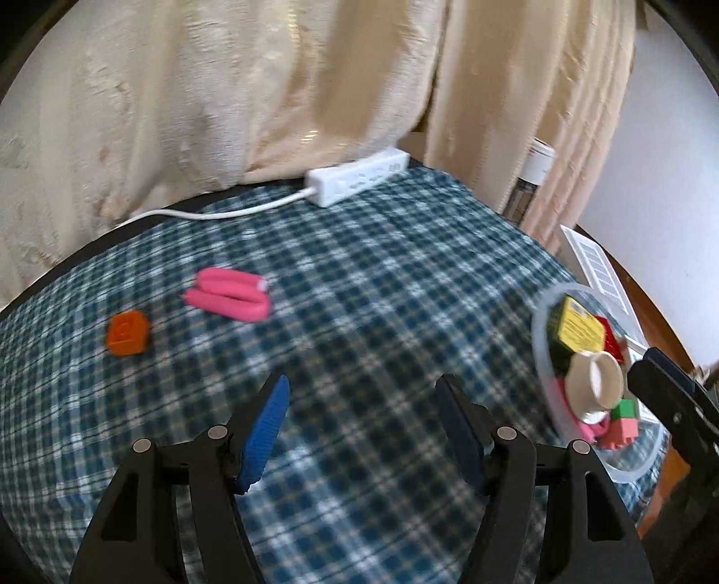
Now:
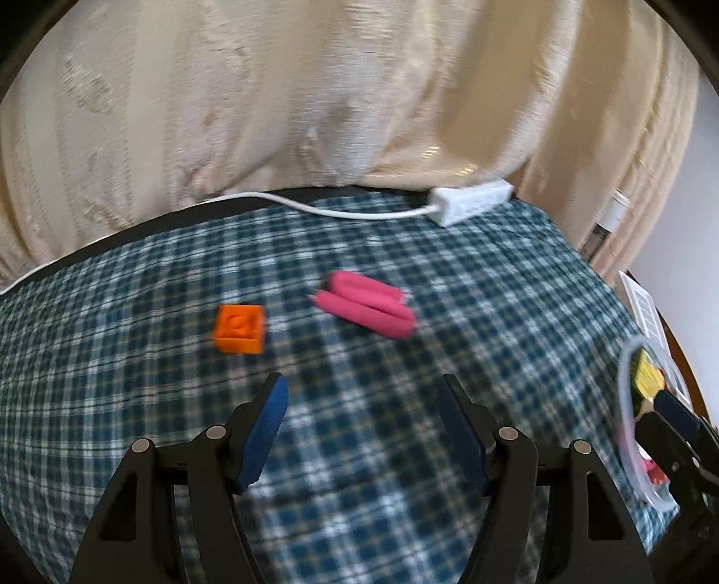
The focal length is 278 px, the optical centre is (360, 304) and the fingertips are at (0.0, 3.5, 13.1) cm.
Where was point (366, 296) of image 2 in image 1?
[225, 287]
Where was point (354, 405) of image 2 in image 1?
[214, 389]
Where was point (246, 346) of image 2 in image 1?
[128, 347]
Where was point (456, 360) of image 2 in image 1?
[315, 336]
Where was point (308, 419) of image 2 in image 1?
[177, 404]
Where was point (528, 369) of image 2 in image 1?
[405, 336]
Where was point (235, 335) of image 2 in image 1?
[120, 339]
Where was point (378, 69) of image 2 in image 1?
[225, 74]
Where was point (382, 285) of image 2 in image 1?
[244, 274]
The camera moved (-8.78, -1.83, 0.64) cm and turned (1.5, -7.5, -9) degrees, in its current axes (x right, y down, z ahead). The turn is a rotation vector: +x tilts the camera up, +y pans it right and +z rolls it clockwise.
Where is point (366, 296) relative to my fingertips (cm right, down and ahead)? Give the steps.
Match in image 1: (225, 287)
Lens distortion: too large to triangulate
Estimated depth ≈ 21.7 cm
Right of the camera = (x - centre x) * depth / focal length = (366 - 360) * 21.7 / 278 = 0.5 cm
Down from the camera = (y - centre y) * depth / focal length = (296 - 304) * 21.7 / 278 = -0.6 cm
From the fingertips = (right, down, depth) - fingertips = (0.5, -0.6, 21.7) - (0.0, 3.5, 13.1) = (0.5, -4.1, 8.6) cm
Between the fingers? no
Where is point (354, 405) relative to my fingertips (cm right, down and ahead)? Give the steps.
Match in image 1: (214, 389)
Lens distortion: too large to triangulate
Estimated depth ≈ 18.0 cm
Right of the camera ≈ -0.4 cm
Down from the camera ≈ 6.9 cm
From the fingertips = (right, down, depth) - fingertips = (-0.4, 6.9, 18.0) - (0.0, 3.5, 13.1) = (-0.4, 3.4, 4.9) cm
Between the fingers? no
